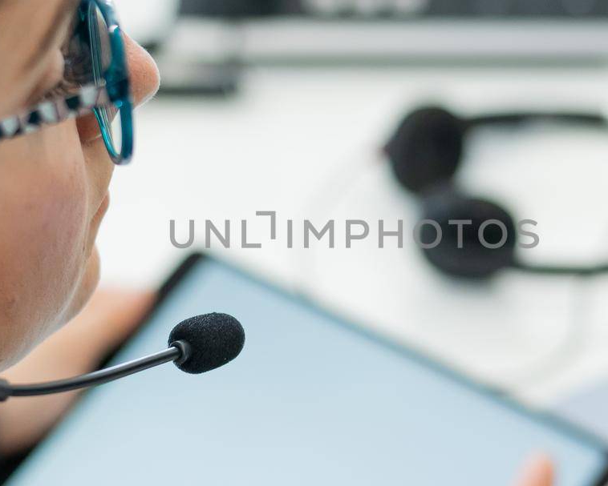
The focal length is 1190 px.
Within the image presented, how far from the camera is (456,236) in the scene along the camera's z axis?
763 mm

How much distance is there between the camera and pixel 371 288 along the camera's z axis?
2.60ft

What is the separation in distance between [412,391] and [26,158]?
0.34m

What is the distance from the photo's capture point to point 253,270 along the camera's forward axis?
0.79 m

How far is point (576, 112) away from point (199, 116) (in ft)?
0.94

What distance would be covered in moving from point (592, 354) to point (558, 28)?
29 cm

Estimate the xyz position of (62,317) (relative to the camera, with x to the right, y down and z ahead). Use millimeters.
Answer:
(-96, 30, 478)

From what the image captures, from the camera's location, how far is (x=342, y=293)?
79 cm

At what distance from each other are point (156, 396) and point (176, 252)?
6.6 inches

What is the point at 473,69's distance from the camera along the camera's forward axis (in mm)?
933

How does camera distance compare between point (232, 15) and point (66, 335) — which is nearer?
point (66, 335)

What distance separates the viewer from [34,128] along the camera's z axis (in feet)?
1.30

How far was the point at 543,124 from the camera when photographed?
0.89 meters

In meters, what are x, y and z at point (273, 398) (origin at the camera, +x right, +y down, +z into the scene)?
(-0.02, 0.09, 0.68)

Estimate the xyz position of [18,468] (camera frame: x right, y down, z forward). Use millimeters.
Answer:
(-159, 126, 672)

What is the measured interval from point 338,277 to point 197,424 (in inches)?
6.8

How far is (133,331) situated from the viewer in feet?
2.38

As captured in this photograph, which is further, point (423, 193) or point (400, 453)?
point (423, 193)

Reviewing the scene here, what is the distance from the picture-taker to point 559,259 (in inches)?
31.4

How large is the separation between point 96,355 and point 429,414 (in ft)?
0.67

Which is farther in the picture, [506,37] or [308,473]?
[506,37]
